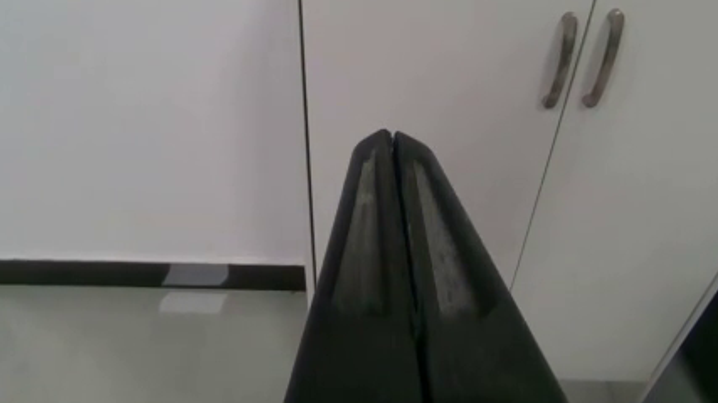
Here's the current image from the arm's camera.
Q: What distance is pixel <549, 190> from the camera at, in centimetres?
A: From the viewpoint of this photo, pixel <549, 190> is 53.4 centimetres away.
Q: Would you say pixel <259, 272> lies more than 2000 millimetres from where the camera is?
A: no
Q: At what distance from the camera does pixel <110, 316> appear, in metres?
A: Pixel <110, 316> lies at roughly 0.918 metres from the camera.
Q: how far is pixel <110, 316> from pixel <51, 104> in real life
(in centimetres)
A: Going straight from pixel <51, 104> to pixel <110, 316> covers 39.0 centimetres.
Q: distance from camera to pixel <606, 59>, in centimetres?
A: The camera sees pixel <606, 59> at a depth of 43.4 centimetres.
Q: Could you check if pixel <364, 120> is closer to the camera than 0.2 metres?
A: no
